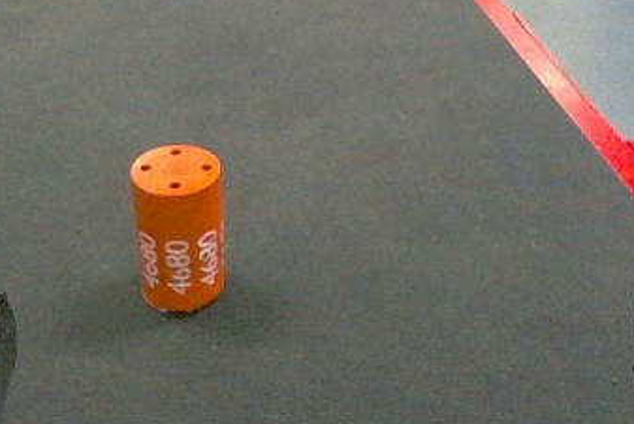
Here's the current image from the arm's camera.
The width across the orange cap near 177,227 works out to 4 cm.
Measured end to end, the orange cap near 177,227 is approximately 9 cm.
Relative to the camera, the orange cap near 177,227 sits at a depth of 36 cm.
